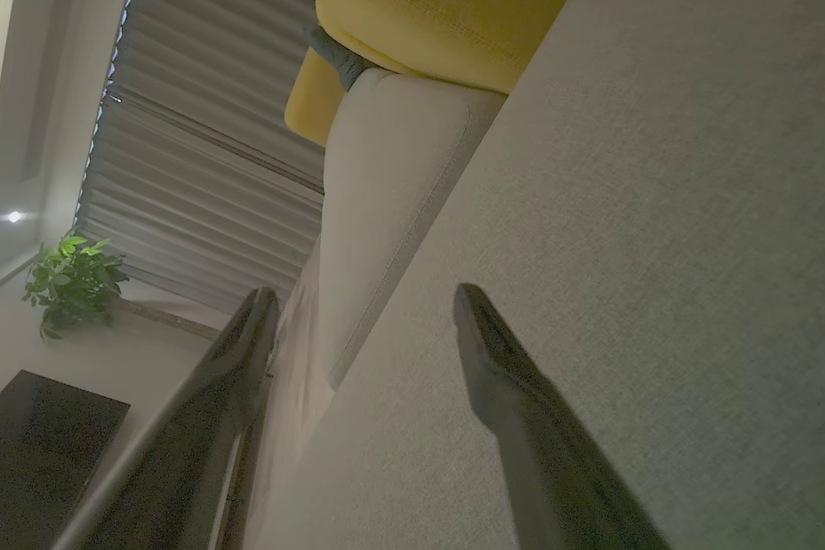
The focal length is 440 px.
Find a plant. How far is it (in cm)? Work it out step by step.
Location: (76, 275)
Opposite edges: (24, 296), (119, 269)
Size in pixels = sqrt((119 - 24)**2 + (296 - 269)**2) = 99 px
Real size ~ 73.4 cm
Depth = focal length * real size / size in pixels = 440 * 73.4 / 99 = 326.2 cm
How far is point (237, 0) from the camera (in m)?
3.353
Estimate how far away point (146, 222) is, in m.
4.046
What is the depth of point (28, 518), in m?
2.159
